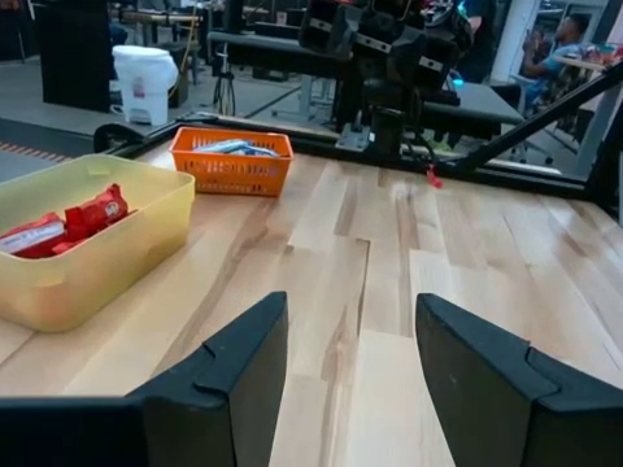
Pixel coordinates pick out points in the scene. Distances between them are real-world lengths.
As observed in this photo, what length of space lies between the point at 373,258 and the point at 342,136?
1.278 ft

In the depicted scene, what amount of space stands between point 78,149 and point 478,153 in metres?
3.177

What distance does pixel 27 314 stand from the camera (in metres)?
0.288

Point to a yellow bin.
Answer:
(53, 247)

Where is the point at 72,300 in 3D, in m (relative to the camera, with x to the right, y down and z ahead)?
(-0.166, 0.046, 0.290)

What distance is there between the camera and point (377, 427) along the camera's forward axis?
0.258 meters

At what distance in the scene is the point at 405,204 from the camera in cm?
58.9

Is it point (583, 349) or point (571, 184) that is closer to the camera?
point (583, 349)

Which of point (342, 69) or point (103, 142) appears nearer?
point (103, 142)

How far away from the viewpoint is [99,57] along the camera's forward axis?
12.993 feet

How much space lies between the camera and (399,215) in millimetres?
549

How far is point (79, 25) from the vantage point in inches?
151.90

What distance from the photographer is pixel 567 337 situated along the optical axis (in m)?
0.358

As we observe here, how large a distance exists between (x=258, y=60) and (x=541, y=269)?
0.868 meters

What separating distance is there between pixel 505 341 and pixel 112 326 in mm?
302

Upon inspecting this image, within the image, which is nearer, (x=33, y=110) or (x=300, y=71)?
(x=300, y=71)

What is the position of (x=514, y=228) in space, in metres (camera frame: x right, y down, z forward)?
(0.269, -0.006, 0.552)

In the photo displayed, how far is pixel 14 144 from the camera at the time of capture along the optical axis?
305.3cm

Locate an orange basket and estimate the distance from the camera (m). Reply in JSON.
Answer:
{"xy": [231, 156], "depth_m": 0.513}
